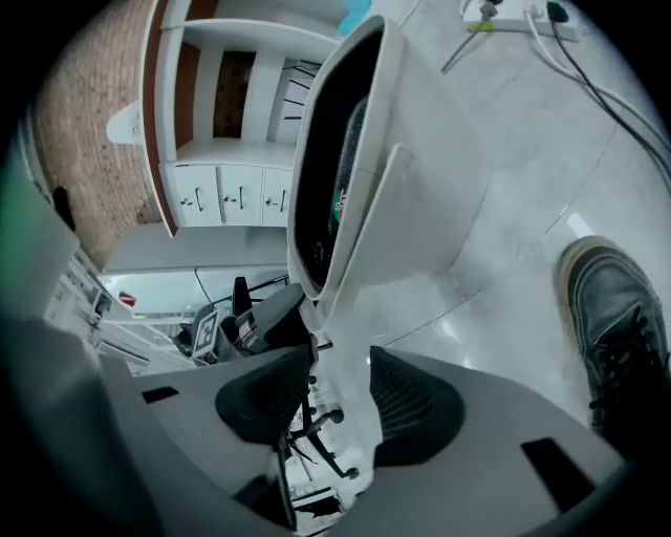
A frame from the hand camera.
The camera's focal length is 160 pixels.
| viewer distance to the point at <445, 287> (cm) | 24 |
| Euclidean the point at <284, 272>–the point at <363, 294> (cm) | 73 |
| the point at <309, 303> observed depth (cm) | 20 |
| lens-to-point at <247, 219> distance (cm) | 71 |
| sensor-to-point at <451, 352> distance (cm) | 22 |
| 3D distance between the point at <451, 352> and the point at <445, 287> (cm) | 11 |
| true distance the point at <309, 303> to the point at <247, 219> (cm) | 72 |
